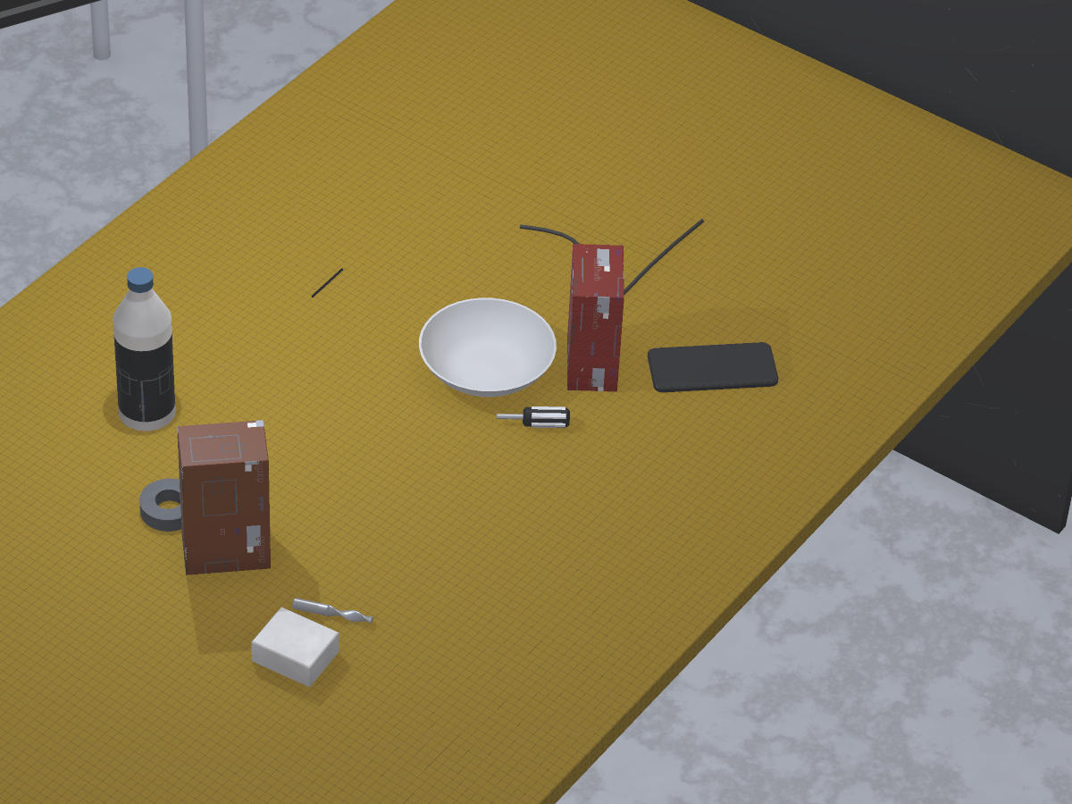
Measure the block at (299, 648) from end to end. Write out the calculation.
Real size ≈ 8.4 cm
Edges: (261, 631), (329, 662)
Size in the image = √((329 - 261)² + (662 - 631)²) = 75 px
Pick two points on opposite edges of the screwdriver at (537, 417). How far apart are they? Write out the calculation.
Real size ≈ 8.7 cm
Edges: (497, 417), (569, 417)
Size in the image = 569 - 497 = 72 px
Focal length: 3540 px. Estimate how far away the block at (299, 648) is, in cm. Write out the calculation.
Distance = focal length × real size / size in the image = 3540 × 8.4 / 75 = 396.5 cm
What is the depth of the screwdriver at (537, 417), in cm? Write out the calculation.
Distance = focal length × real size / size in the image = 3540 × 8.7 / 72 = 427.7 cm
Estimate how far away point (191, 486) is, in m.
3.950
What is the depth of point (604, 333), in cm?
422.9
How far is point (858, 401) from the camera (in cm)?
430.0
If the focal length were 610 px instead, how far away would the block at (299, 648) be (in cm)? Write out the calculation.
Distance = focal length × real size / size in the image = 610 × 8.4 / 75 = 68.3 cm
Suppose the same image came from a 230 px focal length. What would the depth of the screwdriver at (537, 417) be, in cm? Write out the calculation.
Distance = focal length × real size / size in the image = 230 × 8.7 / 72 = 27.8 cm
